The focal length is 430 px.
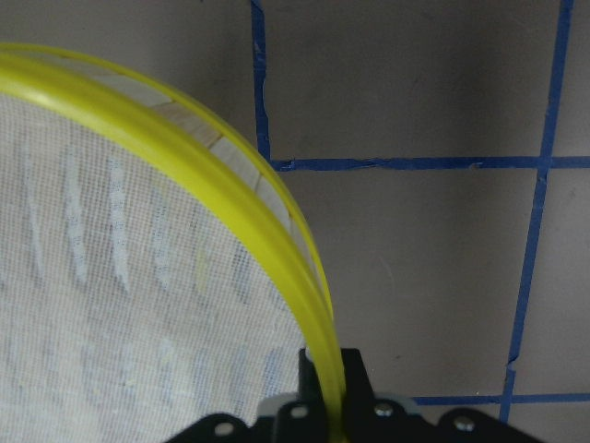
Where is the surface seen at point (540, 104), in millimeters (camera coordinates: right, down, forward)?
(196, -93, 346)

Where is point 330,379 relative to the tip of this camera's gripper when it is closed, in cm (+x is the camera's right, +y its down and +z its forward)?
(-0.2, -1.3, -3.5)

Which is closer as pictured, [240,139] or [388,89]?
[240,139]

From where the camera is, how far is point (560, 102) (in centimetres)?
34.6

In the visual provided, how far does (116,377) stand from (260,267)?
0.252 feet

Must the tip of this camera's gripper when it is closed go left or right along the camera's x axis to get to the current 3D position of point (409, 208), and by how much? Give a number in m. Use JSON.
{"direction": "right", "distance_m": 0.084}

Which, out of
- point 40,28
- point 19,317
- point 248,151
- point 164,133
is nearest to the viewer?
point 164,133

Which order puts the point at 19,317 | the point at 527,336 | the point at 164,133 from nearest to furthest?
the point at 164,133
the point at 19,317
the point at 527,336

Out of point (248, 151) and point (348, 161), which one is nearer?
point (248, 151)

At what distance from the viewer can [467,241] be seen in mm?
379

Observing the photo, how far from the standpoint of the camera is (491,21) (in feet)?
1.08

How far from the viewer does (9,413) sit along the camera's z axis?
0.16 m

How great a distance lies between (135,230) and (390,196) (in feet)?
0.88

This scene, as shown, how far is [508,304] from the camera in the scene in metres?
0.40

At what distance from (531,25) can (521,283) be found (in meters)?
0.22

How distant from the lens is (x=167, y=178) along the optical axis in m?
0.12

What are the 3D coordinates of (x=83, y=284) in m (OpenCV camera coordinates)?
(-0.074, 0.023, 0.145)

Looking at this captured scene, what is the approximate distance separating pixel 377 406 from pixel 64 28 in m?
0.35

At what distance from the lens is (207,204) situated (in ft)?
0.29

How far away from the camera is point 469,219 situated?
373 millimetres

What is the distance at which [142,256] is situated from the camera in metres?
0.14

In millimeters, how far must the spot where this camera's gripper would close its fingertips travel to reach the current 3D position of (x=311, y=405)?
44

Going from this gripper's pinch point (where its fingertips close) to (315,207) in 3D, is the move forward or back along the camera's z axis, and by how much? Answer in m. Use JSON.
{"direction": "forward", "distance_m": 0.209}

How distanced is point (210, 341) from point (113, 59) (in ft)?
0.90

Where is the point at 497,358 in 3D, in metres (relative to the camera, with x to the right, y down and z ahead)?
(0.192, 0.136, 0.414)

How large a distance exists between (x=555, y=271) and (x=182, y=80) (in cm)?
36.7

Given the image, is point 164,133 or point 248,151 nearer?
point 164,133
